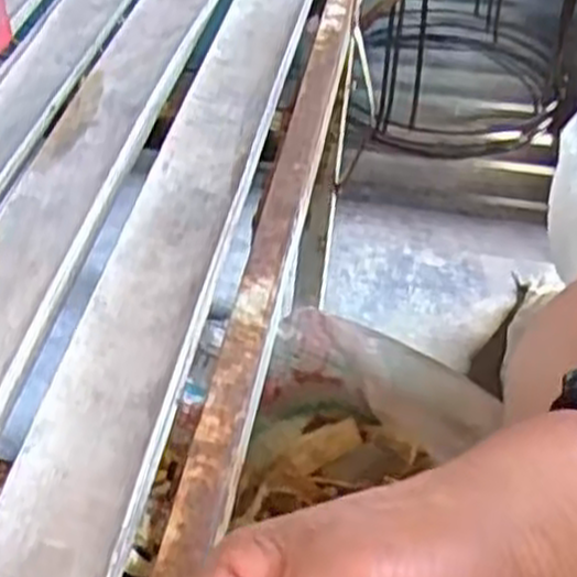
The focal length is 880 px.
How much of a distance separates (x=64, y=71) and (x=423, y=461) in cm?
37.1

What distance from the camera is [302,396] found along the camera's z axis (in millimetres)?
742

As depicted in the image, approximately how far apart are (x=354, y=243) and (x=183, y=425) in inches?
15.35

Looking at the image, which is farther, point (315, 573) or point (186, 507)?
point (186, 507)

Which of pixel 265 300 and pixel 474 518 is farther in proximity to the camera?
pixel 265 300

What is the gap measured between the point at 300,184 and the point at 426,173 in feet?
2.304

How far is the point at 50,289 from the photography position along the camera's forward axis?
1.464 feet

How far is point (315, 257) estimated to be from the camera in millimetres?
899

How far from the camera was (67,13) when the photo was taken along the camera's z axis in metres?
0.664

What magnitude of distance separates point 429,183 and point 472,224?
0.103 metres

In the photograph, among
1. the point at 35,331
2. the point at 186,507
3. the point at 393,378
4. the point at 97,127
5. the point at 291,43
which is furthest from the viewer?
the point at 393,378

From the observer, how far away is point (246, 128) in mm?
548

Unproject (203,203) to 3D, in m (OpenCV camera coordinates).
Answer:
(-0.049, -0.049, 0.499)

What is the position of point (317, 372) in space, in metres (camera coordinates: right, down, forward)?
(0.024, 0.069, 0.757)

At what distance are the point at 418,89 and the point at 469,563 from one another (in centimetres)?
110.9

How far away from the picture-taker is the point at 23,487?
14.92 inches

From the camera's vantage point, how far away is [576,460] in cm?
26.9

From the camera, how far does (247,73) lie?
58.9 cm

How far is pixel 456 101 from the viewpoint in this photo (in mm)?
1301

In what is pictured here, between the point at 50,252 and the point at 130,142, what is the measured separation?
0.341 feet

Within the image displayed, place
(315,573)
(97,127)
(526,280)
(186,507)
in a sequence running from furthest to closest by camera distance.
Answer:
1. (526,280)
2. (97,127)
3. (186,507)
4. (315,573)

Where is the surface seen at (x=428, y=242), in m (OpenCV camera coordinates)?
(0.167, -0.056, 1.069)

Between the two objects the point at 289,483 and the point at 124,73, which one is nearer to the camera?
the point at 124,73
